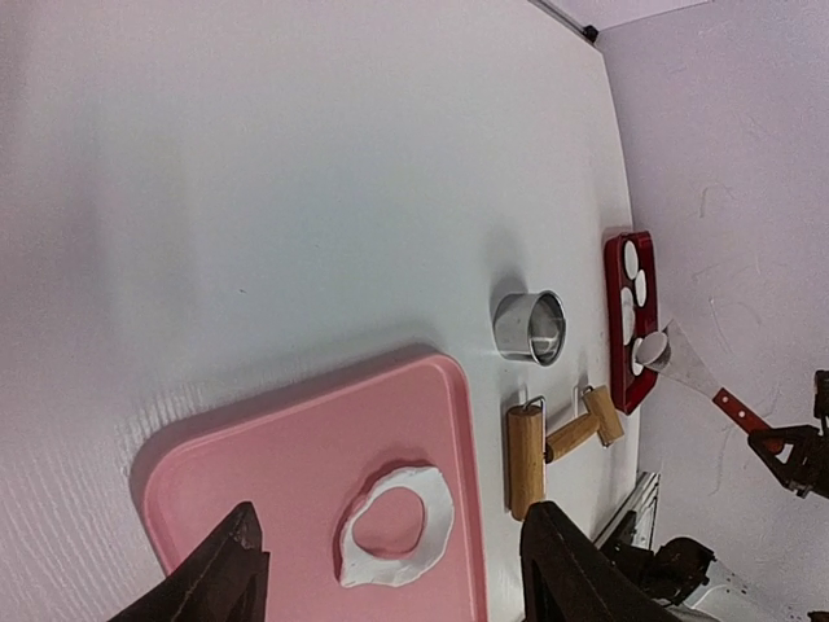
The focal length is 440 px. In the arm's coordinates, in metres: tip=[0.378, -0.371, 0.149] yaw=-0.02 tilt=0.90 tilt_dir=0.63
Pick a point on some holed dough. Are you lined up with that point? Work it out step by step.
Holed dough: at (441, 520)
Where the gripper would land if lowered vertically: (198, 420)
Gap right in the image ≈ 0.166 m
Gap up in the image ≈ -0.097 m
Image right, in the arm's axes = (cos(yaw), sin(yaw)) = (cos(-0.02), sin(-0.02)) = (1.000, -0.020)
Image up, in the arm's axes = (-sin(yaw), cos(yaw)) = (0.020, 1.000)
Move = gap right × image right + gap up × image up = 0.166 × (1.000, -0.020) + (-0.097) × (0.020, 1.000) = (0.164, -0.100) m
Goal = tip + move = (0.378, -0.371) + (0.164, -0.100) = (0.542, -0.471) m
Distance to move = √(0.164² + (-0.100)²) = 0.192 m
Lined up (within 0.02 m)? 0.192 ≥ 0.02, so no
